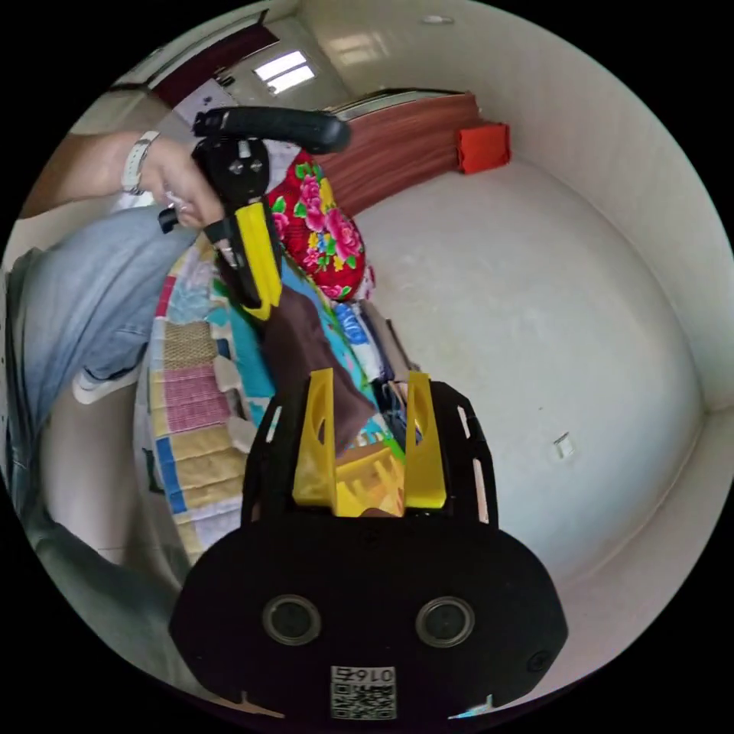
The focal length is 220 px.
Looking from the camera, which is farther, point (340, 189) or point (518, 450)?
point (340, 189)

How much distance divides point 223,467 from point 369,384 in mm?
649

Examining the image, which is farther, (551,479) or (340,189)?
(340,189)

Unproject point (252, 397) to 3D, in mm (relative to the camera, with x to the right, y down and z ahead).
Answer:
(-124, 25, 209)

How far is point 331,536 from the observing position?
0.045 metres

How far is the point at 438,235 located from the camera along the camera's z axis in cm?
110.0

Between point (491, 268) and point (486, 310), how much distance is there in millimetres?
257

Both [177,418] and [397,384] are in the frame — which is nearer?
[177,418]

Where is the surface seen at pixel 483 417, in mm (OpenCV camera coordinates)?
(541, 207, 928)

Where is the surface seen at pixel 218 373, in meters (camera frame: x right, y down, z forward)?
(-0.157, 0.000, 0.192)

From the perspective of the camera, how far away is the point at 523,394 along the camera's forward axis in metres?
0.861

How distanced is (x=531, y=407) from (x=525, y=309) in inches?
19.03

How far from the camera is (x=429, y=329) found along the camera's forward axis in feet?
3.478

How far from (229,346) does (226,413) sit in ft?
0.281

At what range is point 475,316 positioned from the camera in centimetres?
98.7

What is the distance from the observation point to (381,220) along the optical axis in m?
1.245

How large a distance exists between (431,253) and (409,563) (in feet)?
4.403

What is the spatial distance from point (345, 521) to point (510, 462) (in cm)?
110.7

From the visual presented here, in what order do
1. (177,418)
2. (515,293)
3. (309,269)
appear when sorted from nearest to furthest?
(177,418) → (309,269) → (515,293)

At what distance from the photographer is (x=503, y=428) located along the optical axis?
0.878 m

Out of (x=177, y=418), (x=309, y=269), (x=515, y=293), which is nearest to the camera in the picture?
(x=177, y=418)

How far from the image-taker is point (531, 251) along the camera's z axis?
0.891 m

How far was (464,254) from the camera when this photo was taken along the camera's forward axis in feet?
3.402
